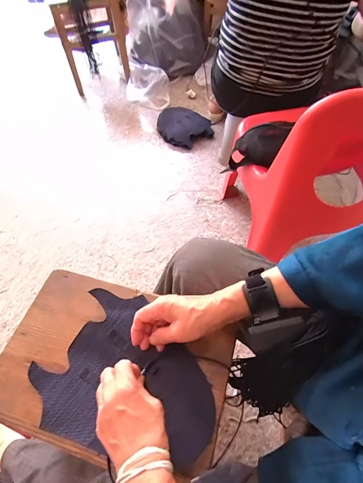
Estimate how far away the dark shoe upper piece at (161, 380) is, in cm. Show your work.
Opposite edges: (31, 383), (210, 383)
Physical size ≈ 25.0 cm
Size in pixels = 210 - 31 = 179 px
Focal length ≈ 280 px
Depth = focal length · physical size / size in pixels = 280 · 25.0 / 179 = 39.1 cm
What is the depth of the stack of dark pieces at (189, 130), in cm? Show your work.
Opposite edges: (157, 131), (213, 131)
Physical size ≈ 27.2 cm
Size in pixels = 213 - 157 = 56 px
Depth = focal length · physical size / size in pixels = 280 · 27.2 / 56 = 136.0 cm
